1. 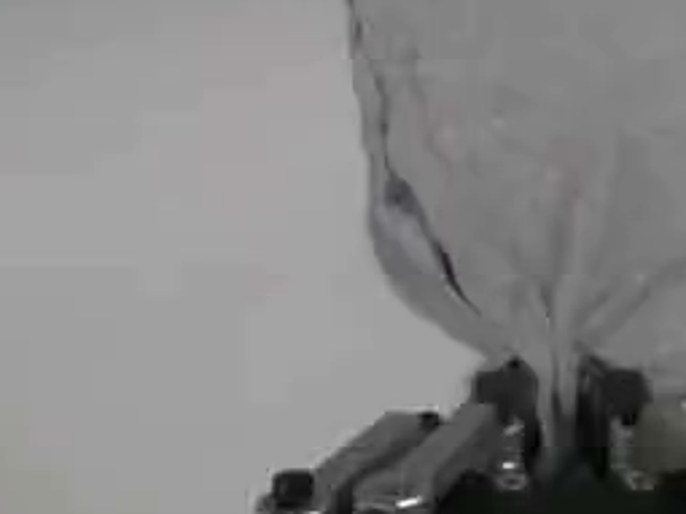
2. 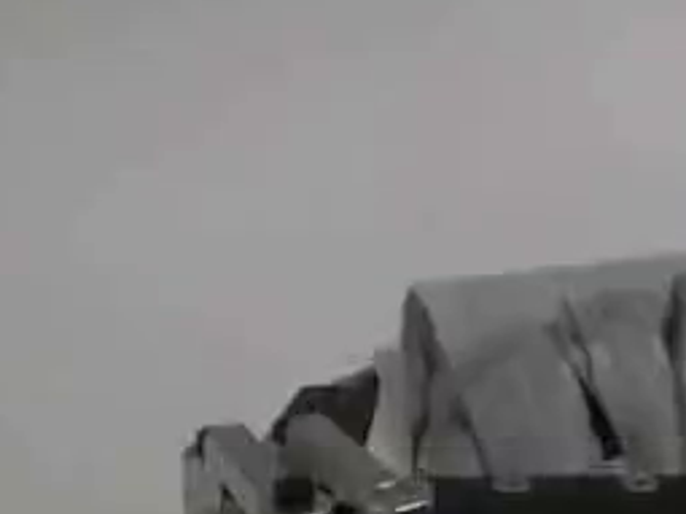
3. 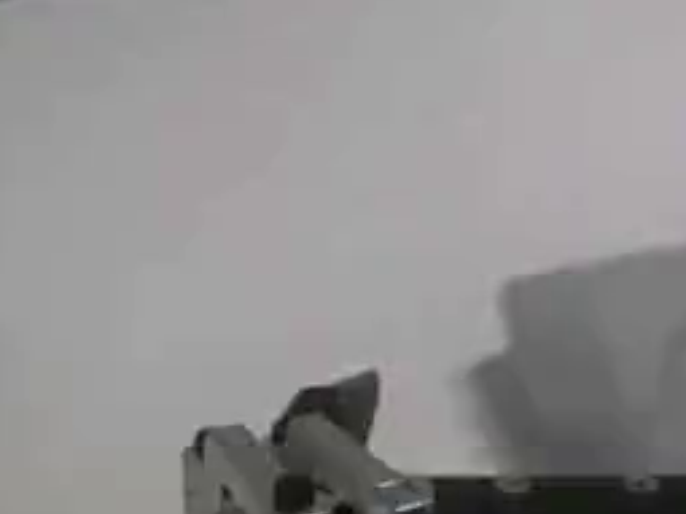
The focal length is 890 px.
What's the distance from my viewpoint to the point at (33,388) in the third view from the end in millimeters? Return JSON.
{"value_mm": 241}
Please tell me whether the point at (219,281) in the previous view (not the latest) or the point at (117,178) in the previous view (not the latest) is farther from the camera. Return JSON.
{"value": "point at (117,178) in the previous view (not the latest)"}
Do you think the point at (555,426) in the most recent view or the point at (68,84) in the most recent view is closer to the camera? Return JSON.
{"value": "point at (555,426) in the most recent view"}
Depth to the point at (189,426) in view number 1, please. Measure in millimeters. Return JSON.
{"value_mm": 225}
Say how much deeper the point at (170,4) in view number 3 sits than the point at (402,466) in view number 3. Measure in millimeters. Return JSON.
{"value_mm": 278}
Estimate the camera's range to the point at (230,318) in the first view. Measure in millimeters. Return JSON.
{"value_mm": 253}
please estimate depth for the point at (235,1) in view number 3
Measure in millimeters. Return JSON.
{"value_mm": 533}
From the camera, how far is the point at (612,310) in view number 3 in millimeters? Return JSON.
{"value_mm": 288}
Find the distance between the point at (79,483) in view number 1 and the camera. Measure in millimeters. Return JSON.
{"value_mm": 216}
